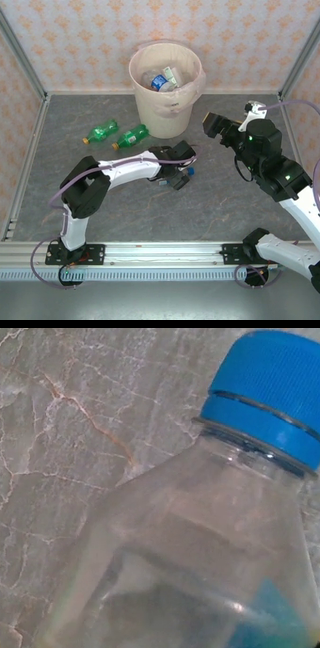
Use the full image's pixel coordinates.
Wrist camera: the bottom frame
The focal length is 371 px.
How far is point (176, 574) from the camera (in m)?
0.07
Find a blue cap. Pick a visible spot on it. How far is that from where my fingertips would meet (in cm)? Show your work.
Where the fingertips would meet: pixel (136, 645), depth ~ 9.4 cm
Blue cap: pixel (282, 387), depth ~ 7.1 cm
Ahead = object depth - fingertip depth = 7.1 - 9.4 = -2.3 cm
Right of the fingertips ~ 2.8 cm
Down from the fingertips ~ -5.8 cm
Distance = sqrt(ahead**2 + right**2 + down**2) = sqrt((-2.3)**2 + 2.8**2 + (-5.8)**2) = 6.8 cm
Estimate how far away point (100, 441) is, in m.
0.12
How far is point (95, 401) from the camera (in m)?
0.12
